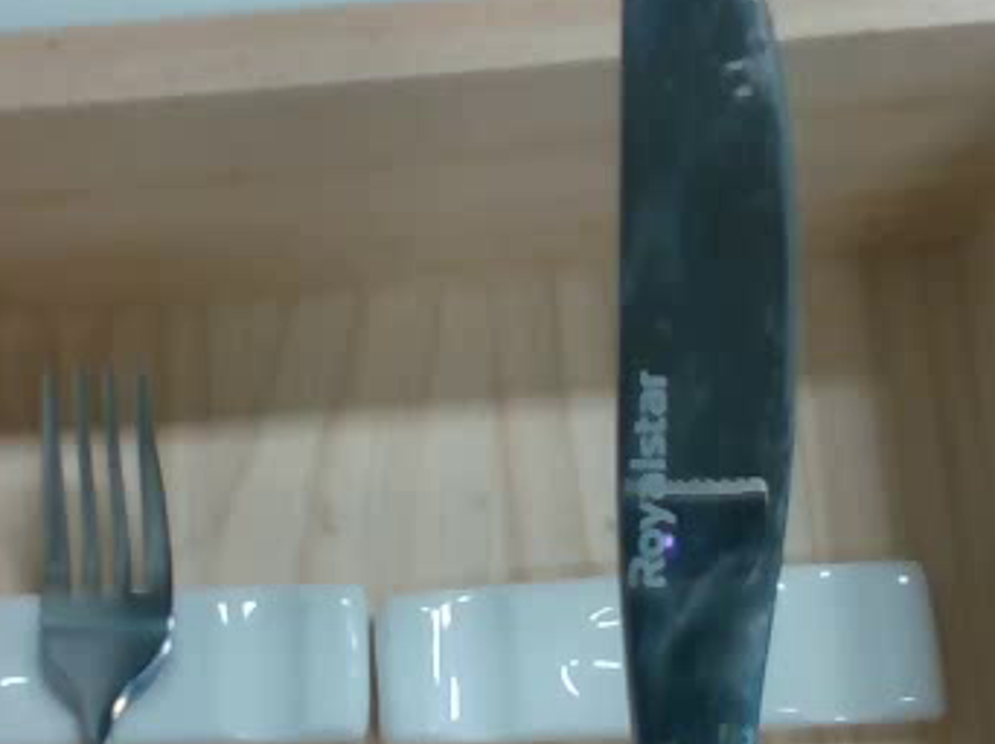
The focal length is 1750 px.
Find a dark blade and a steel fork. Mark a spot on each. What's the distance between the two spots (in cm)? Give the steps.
Dark blade: pixel (705, 164), depth ≈ 16.7 cm
Steel fork: pixel (106, 629), depth ≈ 35.7 cm
Gap in the image plane ≈ 10.1 cm
Depth gap = 35.7 - 16.7 = 19.0 cm
Total distance = √(gap in the image plane² + depth gap²) = √(10.1² + 19.0²) = 21.5 cm
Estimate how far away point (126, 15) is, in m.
0.43
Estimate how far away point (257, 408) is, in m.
0.38
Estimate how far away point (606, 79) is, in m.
0.30
